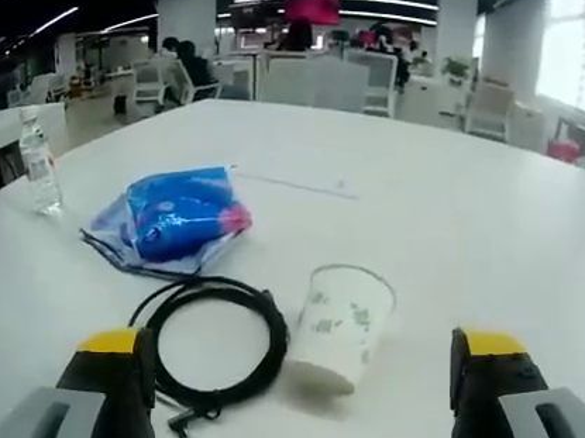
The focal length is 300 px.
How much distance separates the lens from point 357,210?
1.448 feet

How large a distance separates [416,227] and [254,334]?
0.278m

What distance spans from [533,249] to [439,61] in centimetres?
449.7

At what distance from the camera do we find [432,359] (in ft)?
0.678

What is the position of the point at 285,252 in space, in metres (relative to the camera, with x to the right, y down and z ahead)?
(-0.008, 0.039, 0.345)

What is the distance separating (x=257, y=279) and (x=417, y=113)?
10.501 feet

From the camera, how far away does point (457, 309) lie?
25.5 cm

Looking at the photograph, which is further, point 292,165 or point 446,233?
point 292,165

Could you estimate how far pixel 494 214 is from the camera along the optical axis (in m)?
0.435

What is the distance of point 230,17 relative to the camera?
12.947 ft

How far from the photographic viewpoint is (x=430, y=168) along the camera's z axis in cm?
63.8

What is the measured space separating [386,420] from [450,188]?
0.489 metres

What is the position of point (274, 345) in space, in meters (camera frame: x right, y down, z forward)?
(-0.014, 0.098, 0.215)

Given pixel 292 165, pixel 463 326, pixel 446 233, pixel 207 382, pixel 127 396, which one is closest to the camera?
pixel 127 396

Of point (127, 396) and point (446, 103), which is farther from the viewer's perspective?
point (446, 103)

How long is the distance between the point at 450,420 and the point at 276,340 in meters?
0.149

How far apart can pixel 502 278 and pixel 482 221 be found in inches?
5.88

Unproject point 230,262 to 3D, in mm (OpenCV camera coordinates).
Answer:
(-68, 49, 323)

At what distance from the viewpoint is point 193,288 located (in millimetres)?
278

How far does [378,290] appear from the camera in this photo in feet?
0.660

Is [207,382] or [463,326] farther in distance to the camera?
[463,326]

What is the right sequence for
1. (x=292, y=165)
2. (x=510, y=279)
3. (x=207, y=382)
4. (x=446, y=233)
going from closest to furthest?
1. (x=207, y=382)
2. (x=510, y=279)
3. (x=446, y=233)
4. (x=292, y=165)

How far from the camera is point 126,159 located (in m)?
0.661
